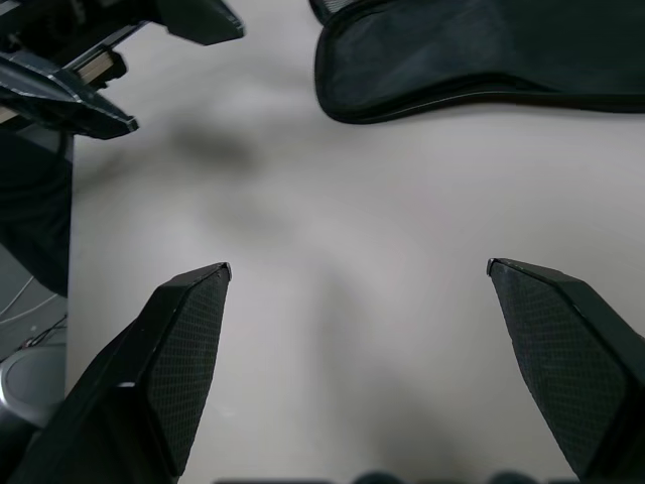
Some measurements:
* **depth to pixel column 168, row 305:** 7.2 centimeters.
* **shallower of pixel column 137, row 326 and pixel column 539, row 109:** Pixel column 137, row 326.
* **pixel column 522, row 56 distance to camera:** 19.8 centimeters.
* **further back: pixel column 212, row 305 or pixel column 335, row 98:** Pixel column 335, row 98.
* **pixel column 116, row 31 camera range:** 19.2 centimeters.
* **pixel column 522, row 56 ↔ pixel column 335, row 98 distance:** 9.9 centimeters.
